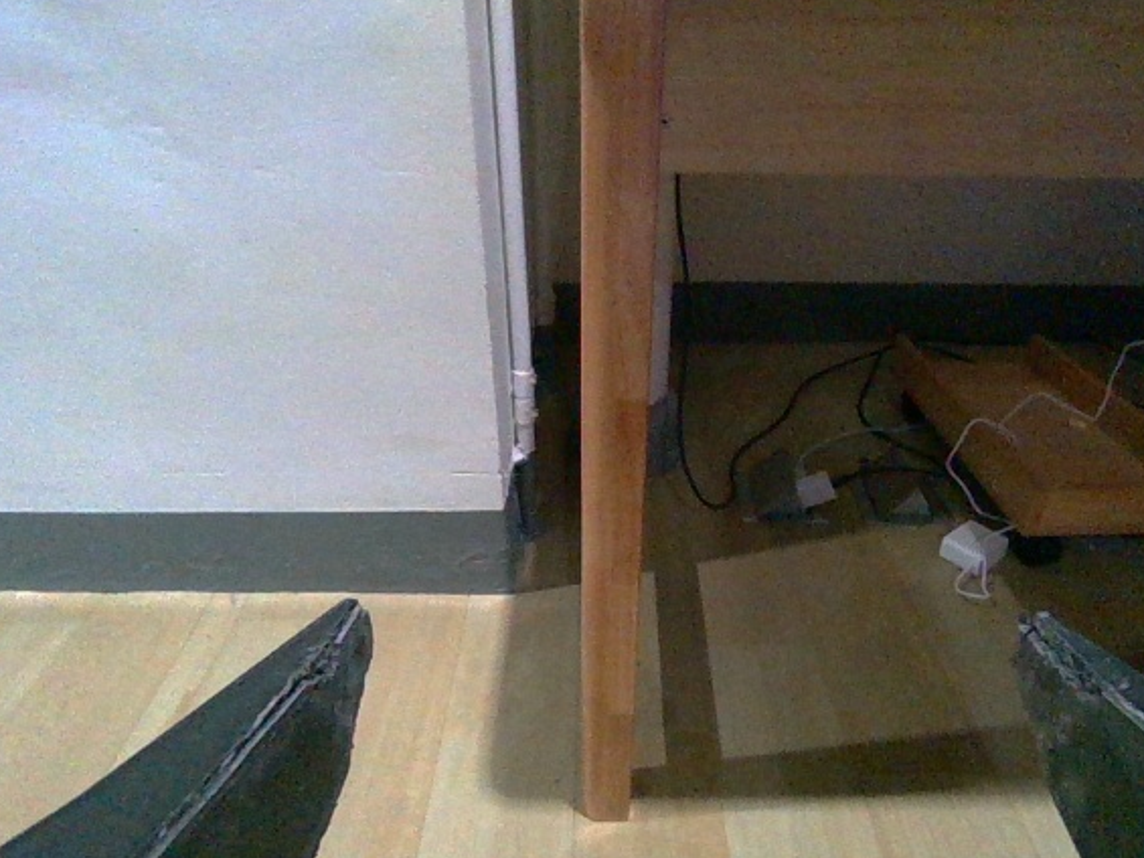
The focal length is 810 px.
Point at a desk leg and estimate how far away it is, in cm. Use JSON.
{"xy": [622, 5], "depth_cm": 35.2}
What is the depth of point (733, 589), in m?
0.898
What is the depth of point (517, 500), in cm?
88.9
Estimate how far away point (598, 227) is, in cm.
39.2
